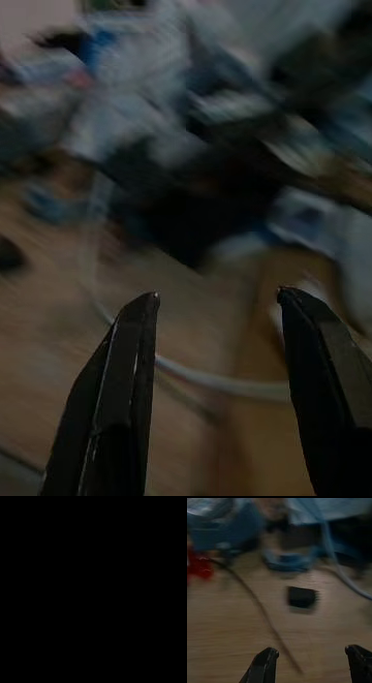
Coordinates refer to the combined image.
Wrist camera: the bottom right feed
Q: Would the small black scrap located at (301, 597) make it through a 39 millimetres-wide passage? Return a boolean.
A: true
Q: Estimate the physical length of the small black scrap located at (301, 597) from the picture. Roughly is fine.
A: 31 millimetres
